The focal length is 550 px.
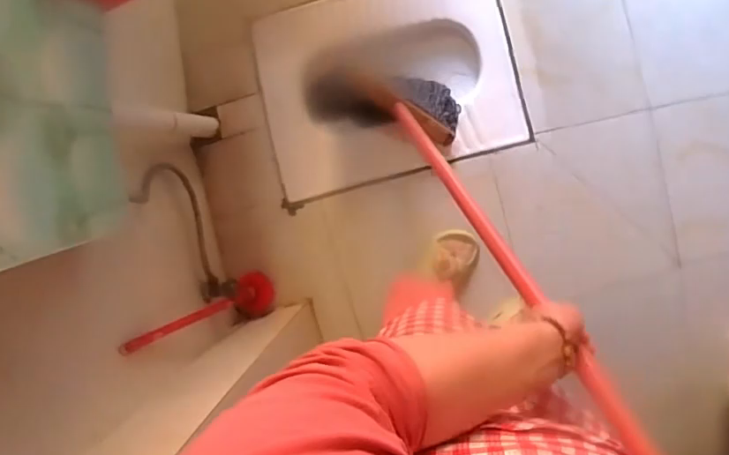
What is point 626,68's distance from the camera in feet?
3.81

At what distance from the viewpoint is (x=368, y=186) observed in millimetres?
1367

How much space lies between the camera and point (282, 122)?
53.11 inches

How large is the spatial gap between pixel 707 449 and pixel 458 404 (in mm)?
1365

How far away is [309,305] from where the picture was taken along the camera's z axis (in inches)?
53.51

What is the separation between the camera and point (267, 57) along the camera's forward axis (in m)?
1.34

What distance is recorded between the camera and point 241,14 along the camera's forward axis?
4.336 feet

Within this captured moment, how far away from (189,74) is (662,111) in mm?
1213

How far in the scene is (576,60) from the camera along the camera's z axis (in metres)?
1.17

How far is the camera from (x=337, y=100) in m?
1.32

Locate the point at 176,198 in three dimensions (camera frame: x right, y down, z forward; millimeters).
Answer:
(-417, -58, 1143)

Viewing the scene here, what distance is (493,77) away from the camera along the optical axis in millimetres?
1222

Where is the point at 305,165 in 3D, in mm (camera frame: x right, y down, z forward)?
(-150, -152, 1362)

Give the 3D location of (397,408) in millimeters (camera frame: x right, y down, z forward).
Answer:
(16, 115, 335)
